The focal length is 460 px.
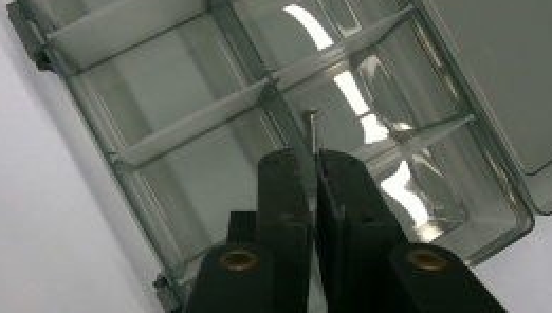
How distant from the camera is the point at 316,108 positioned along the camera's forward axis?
0.205m

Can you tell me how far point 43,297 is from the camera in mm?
187

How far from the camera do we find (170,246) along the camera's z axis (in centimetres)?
19.5

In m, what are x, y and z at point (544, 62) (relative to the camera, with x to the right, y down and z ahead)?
(0.130, -0.046, 0.224)

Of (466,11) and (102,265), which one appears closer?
(102,265)

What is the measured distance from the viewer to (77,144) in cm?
19.5

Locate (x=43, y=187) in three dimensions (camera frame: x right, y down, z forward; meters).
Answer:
(-0.098, 0.013, 0.191)

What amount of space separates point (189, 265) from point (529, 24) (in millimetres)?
197

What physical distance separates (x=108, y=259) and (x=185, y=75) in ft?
0.281

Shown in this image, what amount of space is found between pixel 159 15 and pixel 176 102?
0.037 m

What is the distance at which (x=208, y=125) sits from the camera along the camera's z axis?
190 mm

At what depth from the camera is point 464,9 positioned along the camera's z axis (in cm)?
22.1

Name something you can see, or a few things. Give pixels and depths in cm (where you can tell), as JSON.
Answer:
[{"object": "small screw", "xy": [311, 132]}, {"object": "box", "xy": [138, 75], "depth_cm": 20.0}]

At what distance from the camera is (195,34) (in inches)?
8.05

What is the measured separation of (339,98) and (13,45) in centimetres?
14.4

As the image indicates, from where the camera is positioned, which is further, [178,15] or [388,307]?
[178,15]

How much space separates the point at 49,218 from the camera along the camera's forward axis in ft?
0.625
